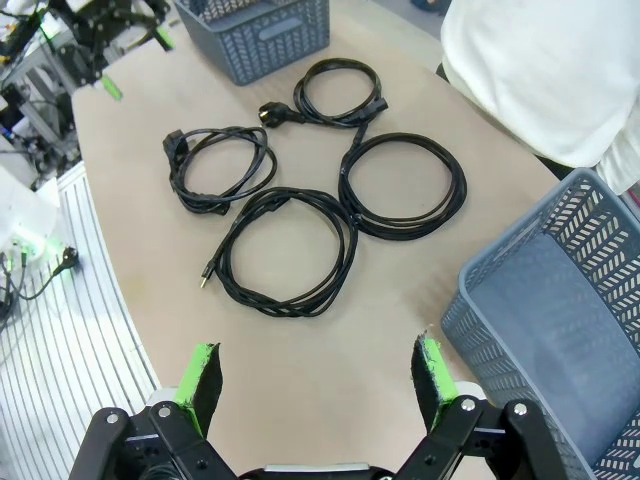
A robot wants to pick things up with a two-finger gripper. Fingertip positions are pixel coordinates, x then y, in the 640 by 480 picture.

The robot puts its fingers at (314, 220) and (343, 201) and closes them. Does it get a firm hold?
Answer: Yes

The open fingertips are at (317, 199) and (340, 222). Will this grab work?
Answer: No

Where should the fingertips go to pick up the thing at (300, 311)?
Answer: [[326, 232], [358, 218]]

